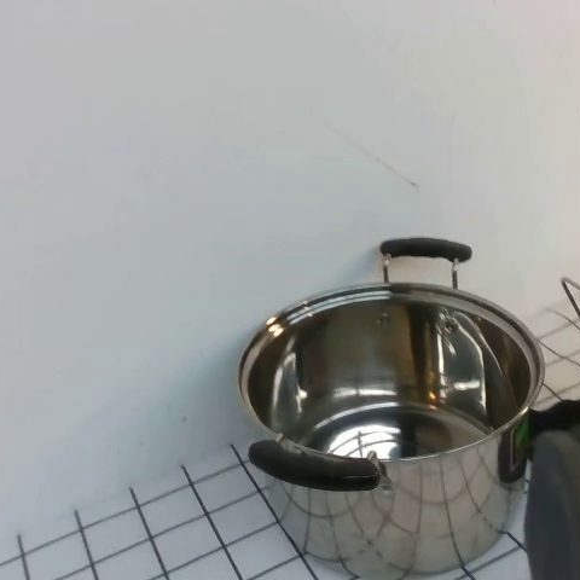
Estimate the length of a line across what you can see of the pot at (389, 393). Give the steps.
Physical size ≈ 24.9 cm
Edges: (271, 505), (530, 333)
Size in the image = sqrt((530 - 271)^2 + (505 - 333)^2) = 311 px
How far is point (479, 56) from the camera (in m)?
0.642
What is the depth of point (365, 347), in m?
0.689
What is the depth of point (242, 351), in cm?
60.3
